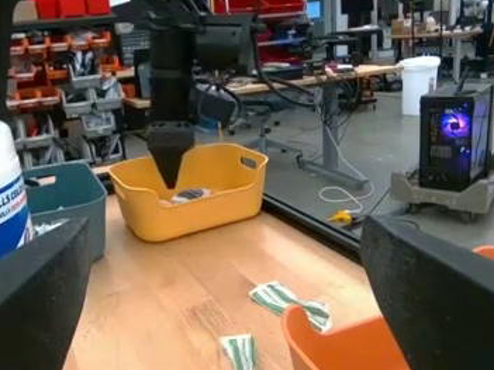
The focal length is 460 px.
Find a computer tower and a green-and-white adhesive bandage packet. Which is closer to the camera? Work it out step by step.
Computer tower: at (455, 113), depth ≈ 224.8 cm
Green-and-white adhesive bandage packet: at (273, 296), depth ≈ 43.7 cm
Comparison: 43.7 < 224.8
Closer to the camera: green-and-white adhesive bandage packet
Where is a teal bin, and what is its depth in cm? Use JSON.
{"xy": [68, 193], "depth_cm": 68.0}
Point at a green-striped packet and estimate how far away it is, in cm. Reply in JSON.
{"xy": [239, 348], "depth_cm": 37.2}
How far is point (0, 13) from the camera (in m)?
0.621
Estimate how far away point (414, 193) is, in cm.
244.8
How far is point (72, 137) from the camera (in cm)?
232.1
